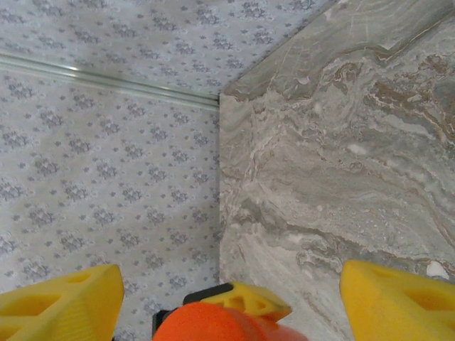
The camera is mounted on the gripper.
Is moving up or moving down in the wrist cam view what aims the gripper at the orange cap at column 213, row 323?
(A) down
(B) up
(A)
Forward distance along the approach axis, fingertips to the orange cap at column 213, row 323?
7 mm
What's the sideways correction so the jaws line up with the orange cap at column 213, row 323?
7 mm left
